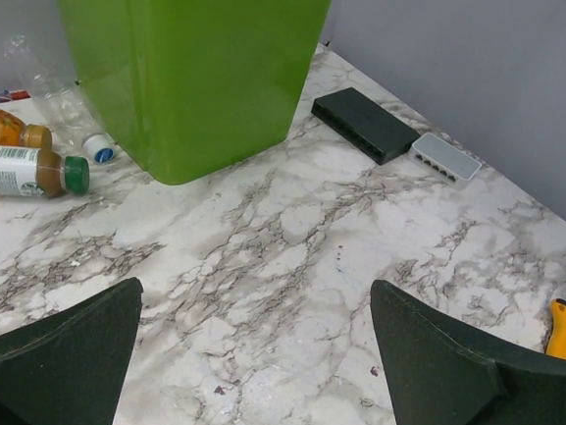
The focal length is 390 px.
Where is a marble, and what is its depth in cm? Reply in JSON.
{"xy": [257, 375], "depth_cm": 35.5}
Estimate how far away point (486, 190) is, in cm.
61.0
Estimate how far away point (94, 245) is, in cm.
40.9
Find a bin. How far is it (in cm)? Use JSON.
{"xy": [194, 82], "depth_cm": 39.1}
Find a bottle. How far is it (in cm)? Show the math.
Pixel: (7, 171)
Opposite edges: (20, 195), (23, 147)
Size in the image = √((23 - 20)² + (195 - 147)²) = 48 px
Real size ≈ 5.1 cm
Distance from the camera = focal length · real size / size in the image = 390 · 5.1 / 48 = 41.4 cm
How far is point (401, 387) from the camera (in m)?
0.116
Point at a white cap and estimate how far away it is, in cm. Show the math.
Pixel: (96, 146)
Opposite edges: (92, 135), (104, 161)
Size in the image = √((104 - 92)² + (161 - 135)²) = 29 px
Real size ≈ 3.3 cm
Distance from the camera = focal length · real size / size in the image = 390 · 3.3 / 29 = 44.4 cm
